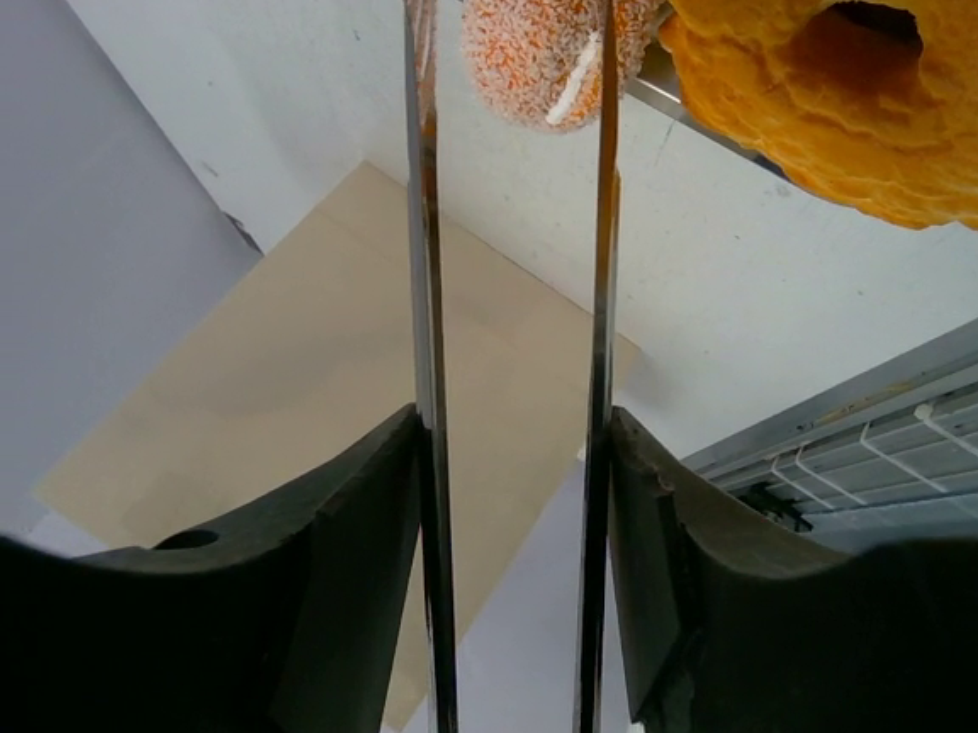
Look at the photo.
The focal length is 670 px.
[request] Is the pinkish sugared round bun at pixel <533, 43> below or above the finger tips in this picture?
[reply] Above.
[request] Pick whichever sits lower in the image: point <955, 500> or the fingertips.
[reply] Point <955, 500>.
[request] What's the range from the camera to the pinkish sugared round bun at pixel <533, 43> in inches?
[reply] 8.3 inches.
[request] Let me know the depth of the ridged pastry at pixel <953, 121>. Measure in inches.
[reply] 6.2 inches.
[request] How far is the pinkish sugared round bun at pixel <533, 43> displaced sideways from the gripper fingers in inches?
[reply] Right: 0.1 inches.
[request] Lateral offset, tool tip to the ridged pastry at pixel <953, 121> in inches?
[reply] Right: 4.1 inches.
